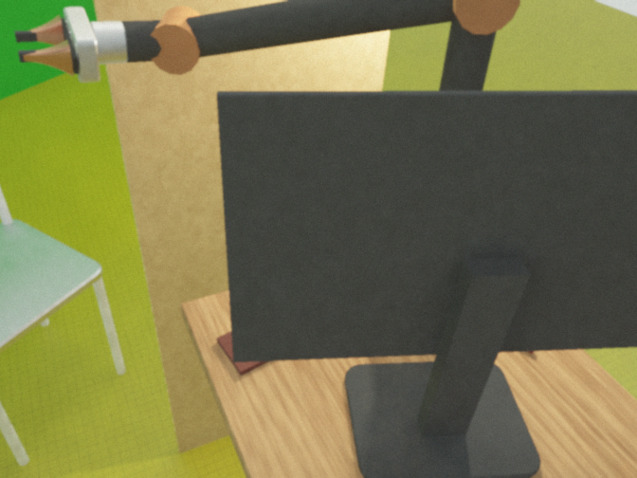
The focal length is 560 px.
Question: distance from camera to the monitor seen at (457,244)? A rough figure will do.
Answer: 54 centimetres

Question: Please report the distance between the lens and point (394,364). A rough figure will do.
Answer: 78 centimetres

Question: point (317,268) or point (521,380) nearer to camera
Answer: point (317,268)

Question: What's the distance from my viewpoint to point (24,475)? A rough figure will do.
Answer: 156 centimetres

Question: what depth is point (358,368) at
A rough figure will do.
Answer: 77 centimetres

Question: How much distance separates the camera from point (72,320)? A rough figure will do.
Answer: 201 centimetres

Question: Give me the range from the camera to point (598,297). A rough figure will do.
Answer: 60 centimetres

